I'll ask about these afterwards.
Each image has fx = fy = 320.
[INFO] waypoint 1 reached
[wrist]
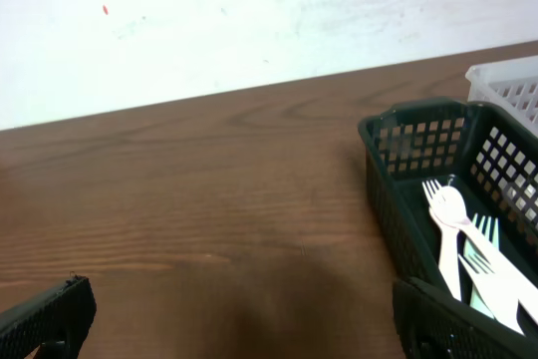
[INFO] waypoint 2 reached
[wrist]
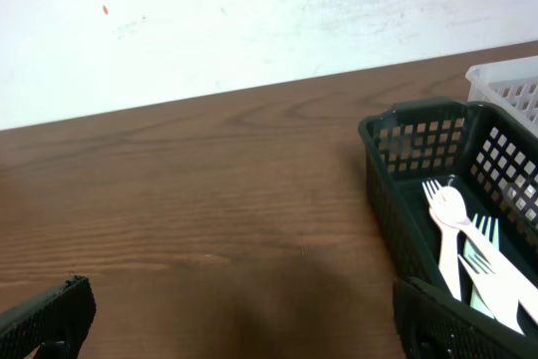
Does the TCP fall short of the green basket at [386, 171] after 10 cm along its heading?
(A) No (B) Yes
B
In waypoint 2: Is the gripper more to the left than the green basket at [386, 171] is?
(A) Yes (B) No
A
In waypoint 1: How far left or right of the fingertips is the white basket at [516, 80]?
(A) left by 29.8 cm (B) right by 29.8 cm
B
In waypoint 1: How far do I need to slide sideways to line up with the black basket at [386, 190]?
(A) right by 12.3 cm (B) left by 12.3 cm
A
